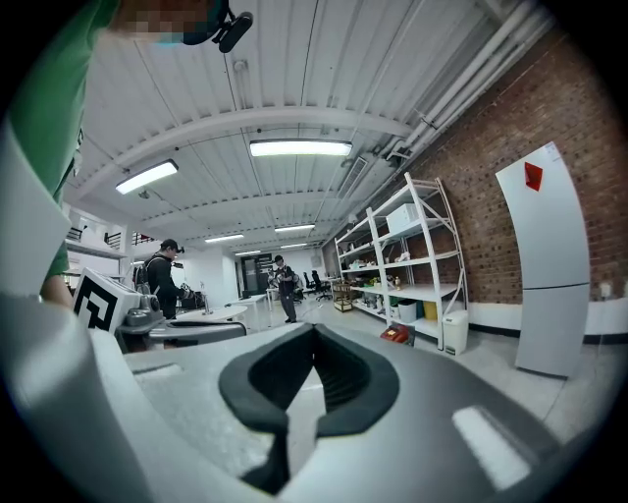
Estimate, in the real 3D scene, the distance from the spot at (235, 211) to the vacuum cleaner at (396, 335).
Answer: 4.01 m
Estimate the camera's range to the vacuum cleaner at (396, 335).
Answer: 1.11 m
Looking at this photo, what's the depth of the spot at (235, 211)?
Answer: 3.44 m
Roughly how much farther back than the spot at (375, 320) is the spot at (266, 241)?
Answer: 3.05 m
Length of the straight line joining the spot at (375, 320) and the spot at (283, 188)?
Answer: 3.19 m
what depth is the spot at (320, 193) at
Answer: 3.23 m
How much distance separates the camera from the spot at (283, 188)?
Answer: 2.88 m
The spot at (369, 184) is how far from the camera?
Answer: 2.61 m
